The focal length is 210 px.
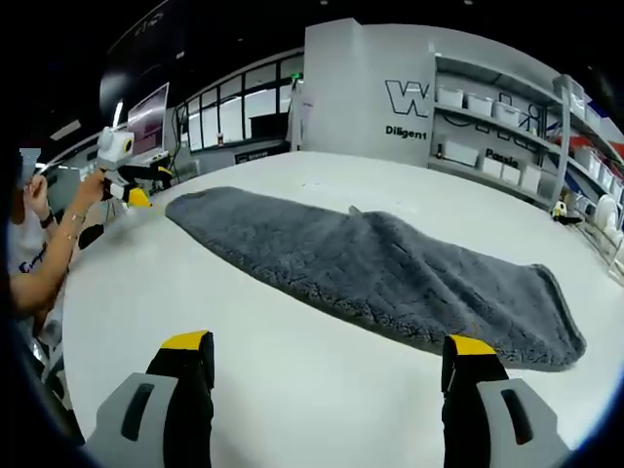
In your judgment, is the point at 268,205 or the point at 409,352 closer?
the point at 409,352

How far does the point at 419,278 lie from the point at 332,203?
0.807 feet

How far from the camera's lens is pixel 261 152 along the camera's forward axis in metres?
2.29

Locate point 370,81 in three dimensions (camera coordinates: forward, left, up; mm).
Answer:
(1927, -576, 2006)

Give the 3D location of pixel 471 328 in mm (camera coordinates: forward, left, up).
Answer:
(132, -127, -73)

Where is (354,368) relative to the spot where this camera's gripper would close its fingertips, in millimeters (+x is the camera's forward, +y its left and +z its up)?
(-2, -11, -33)

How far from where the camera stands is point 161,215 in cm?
35.5

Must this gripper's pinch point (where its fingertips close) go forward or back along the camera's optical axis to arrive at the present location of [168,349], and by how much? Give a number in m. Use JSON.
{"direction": "back", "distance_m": 0.065}

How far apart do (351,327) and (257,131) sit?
4.11 metres

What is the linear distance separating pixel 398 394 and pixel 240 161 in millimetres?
2432

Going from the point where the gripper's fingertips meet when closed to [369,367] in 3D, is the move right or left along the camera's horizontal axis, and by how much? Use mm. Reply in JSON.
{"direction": "right", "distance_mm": 21}

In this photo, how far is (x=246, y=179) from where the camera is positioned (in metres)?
0.56

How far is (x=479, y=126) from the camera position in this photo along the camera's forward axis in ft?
5.18

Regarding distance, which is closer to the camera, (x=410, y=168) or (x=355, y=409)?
(x=355, y=409)

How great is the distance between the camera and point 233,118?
12.413 feet

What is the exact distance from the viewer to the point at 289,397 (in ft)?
0.35

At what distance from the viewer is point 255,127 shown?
3378mm

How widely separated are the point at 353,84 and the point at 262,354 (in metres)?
2.84

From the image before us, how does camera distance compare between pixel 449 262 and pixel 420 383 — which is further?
pixel 449 262

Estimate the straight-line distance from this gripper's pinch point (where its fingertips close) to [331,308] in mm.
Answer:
41

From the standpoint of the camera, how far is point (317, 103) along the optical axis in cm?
227.2

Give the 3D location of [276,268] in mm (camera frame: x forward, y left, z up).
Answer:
(206, 48, -26)

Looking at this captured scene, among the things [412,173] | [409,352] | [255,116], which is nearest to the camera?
[409,352]

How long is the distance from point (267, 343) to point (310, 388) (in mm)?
49

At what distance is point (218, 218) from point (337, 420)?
0.32m

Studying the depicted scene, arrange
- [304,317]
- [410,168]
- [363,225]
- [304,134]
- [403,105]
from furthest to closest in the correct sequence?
[304,134]
[403,105]
[410,168]
[363,225]
[304,317]

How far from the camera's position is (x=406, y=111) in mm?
1971
